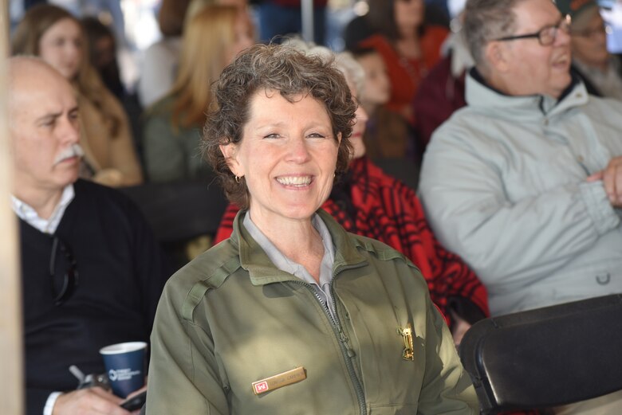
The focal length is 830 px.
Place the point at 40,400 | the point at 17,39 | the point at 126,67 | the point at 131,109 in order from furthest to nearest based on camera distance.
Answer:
the point at 126,67 > the point at 131,109 > the point at 17,39 > the point at 40,400

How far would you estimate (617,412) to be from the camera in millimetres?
2439

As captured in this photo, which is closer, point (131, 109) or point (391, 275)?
point (391, 275)

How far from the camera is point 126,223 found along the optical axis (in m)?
2.76

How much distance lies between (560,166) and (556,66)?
42cm

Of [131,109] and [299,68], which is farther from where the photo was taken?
[131,109]

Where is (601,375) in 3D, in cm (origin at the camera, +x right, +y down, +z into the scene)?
(78, 45, 225)

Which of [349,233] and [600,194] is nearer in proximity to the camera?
[349,233]

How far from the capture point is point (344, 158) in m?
2.21

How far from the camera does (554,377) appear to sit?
87.7 inches

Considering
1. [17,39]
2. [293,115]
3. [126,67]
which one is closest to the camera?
[293,115]

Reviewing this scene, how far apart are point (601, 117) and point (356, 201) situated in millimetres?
1101

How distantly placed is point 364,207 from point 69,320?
1006mm

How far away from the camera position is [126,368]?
227 centimetres

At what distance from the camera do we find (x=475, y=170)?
9.55 ft

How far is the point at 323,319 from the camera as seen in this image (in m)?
1.82

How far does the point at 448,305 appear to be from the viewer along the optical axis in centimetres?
277

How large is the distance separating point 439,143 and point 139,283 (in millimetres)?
1183

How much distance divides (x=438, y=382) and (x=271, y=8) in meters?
5.11

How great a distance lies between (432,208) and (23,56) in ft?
4.85

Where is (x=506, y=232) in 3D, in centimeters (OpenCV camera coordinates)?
(65, 8, 278)

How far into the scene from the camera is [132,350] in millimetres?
2258

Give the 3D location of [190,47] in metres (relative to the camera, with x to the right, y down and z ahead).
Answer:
(-0.63, -0.83, 4.35)
